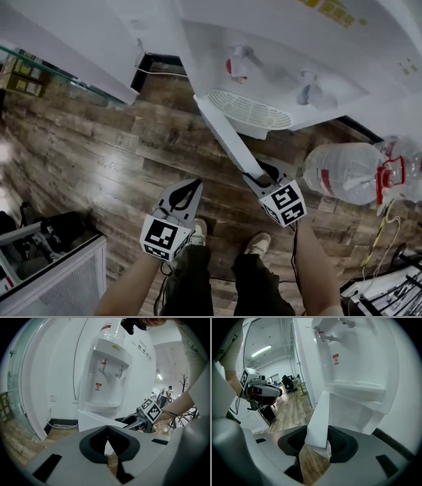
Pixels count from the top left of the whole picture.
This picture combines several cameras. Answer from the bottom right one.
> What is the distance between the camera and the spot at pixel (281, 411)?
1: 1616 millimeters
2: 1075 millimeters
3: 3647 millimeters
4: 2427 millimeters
2
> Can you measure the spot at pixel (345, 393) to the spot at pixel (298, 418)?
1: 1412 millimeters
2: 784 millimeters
2
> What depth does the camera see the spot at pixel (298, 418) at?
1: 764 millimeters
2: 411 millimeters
1
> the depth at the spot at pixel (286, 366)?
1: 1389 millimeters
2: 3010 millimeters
2
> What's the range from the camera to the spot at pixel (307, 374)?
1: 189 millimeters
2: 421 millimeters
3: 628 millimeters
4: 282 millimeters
3
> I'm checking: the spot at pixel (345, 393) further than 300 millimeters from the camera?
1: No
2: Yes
1
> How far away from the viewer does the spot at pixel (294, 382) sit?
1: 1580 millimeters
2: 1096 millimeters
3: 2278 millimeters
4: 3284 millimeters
4
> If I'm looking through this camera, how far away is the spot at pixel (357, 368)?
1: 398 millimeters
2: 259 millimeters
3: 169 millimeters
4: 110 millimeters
4
